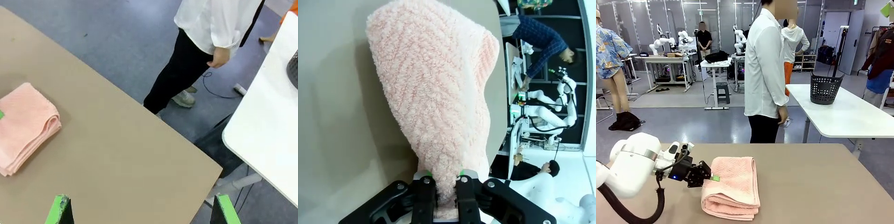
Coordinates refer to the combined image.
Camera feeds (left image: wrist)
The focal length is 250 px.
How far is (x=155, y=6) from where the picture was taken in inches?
95.82

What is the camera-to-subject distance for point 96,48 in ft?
6.682

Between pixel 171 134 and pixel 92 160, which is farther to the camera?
pixel 171 134

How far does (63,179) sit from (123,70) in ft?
4.564

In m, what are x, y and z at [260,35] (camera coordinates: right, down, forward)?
(1.274, -0.891, 2.586)

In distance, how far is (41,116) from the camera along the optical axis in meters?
0.718

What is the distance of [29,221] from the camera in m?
0.627

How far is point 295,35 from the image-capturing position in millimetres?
1314

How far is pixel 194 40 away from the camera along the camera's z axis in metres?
1.018

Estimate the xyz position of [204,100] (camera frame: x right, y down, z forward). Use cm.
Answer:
(45.3, -9.7, 201.6)

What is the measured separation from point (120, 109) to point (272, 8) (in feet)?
10.029

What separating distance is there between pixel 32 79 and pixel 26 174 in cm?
34.5

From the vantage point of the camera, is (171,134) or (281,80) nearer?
(171,134)

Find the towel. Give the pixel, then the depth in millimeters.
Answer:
(16, 128), 684 millimeters

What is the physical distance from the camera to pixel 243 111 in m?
0.963

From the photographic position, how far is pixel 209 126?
1923 millimetres

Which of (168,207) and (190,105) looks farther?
(190,105)

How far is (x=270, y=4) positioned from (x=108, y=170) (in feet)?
10.907
